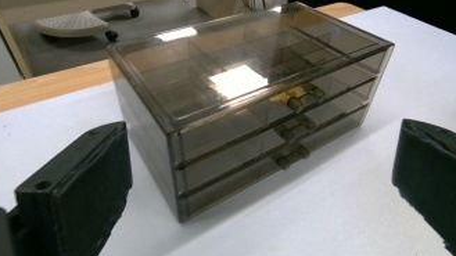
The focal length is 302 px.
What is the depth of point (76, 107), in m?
0.355
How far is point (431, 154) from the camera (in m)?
0.077
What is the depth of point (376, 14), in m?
0.611
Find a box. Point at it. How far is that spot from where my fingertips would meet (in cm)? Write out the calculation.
Where the fingertips would meet: pixel (254, 136), depth ≈ 11.4 cm
Box: pixel (247, 104), depth ≈ 21.4 cm
Ahead = object depth − fingertip depth = 21.4 − 11.4 = 10.0 cm
Right of the fingertips ≈ 0.3 cm
Down from the fingertips ≈ -1.6 cm
Straight-line distance = √(ahead² + right² + down²) = √(10.0² + 0.3² + (-1.6)²) = 10.1 cm
